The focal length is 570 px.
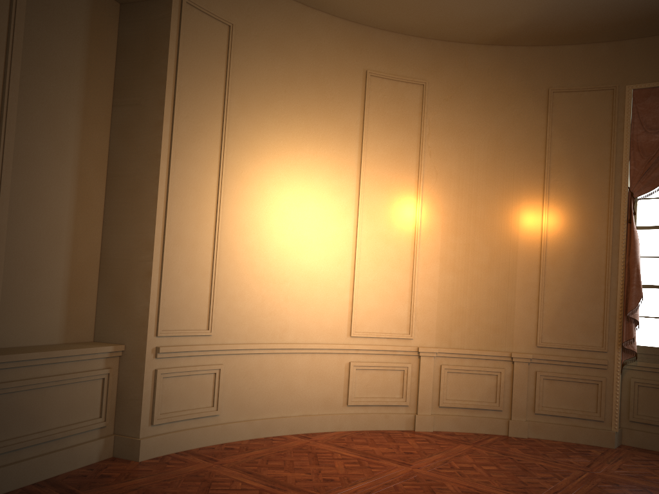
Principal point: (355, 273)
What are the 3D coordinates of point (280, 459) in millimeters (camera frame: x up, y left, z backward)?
(-1545, 621, -4732)

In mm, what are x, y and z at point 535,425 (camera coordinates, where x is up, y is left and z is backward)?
(-1615, -1901, -6053)

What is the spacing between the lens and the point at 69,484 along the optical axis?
386cm

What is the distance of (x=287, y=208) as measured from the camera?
5.59 m

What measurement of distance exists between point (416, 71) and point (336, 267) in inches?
91.9

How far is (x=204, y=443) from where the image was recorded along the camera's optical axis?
4.97 metres

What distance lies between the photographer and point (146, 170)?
4613 millimetres

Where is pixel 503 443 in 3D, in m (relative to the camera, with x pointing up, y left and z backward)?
(-1.71, -1.49, -5.74)

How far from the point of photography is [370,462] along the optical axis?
189 inches

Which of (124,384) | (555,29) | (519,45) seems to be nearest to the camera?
(124,384)

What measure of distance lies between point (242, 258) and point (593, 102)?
160 inches

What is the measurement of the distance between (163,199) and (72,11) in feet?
5.07

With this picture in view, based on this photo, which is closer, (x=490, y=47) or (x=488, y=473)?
(x=488, y=473)

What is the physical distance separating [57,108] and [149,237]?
1144 mm

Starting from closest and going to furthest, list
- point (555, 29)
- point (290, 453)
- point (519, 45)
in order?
point (290, 453) < point (555, 29) < point (519, 45)

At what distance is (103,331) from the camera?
183 inches

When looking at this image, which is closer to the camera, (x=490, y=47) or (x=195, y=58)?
(x=195, y=58)

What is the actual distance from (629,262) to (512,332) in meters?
1.37

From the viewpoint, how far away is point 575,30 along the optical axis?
5.89 meters

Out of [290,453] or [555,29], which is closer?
[290,453]

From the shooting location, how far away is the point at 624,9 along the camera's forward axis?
5.42 metres

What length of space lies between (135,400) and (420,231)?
130 inches

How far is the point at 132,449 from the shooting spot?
4.46 metres
